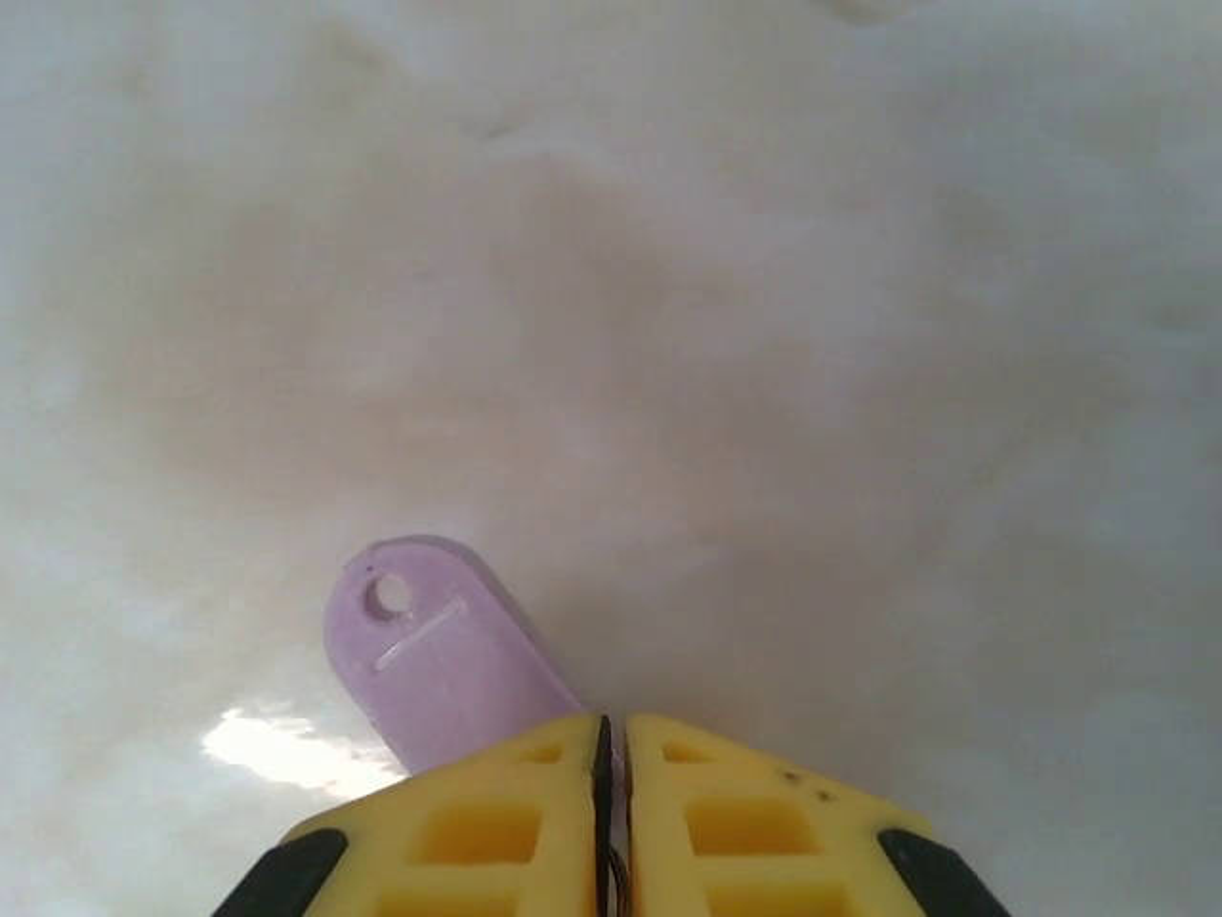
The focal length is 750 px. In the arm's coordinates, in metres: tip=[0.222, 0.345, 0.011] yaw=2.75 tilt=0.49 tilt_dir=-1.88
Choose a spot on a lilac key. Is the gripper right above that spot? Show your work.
Lilac key: pixel (443, 663)
Where the gripper would land: (617, 743)
Error right in the image ≈ -0.023 m
Error up in the image ≈ 0.010 m
Image right, in the arm's axes = (cos(yaw), sin(yaw)) = (cos(2.75), sin(2.75)) = (-0.924, 0.382)
Image up, in the arm's axes = (-sin(yaw), cos(yaw)) = (-0.382, -0.924)
Move = error right × image right + error up × image up = -0.023 × (-0.924, 0.382) + 0.010 × (-0.382, -0.924) = (0.017, -0.018) m
Target = tip + move = (0.222, 0.345) + (0.017, -0.018) = (0.239, 0.327) m
Length of the move = √(0.017² + (-0.018)²) = 0.025 m
Lined up (within 0.02 m)? 0.025 ≥ 0.02, so no
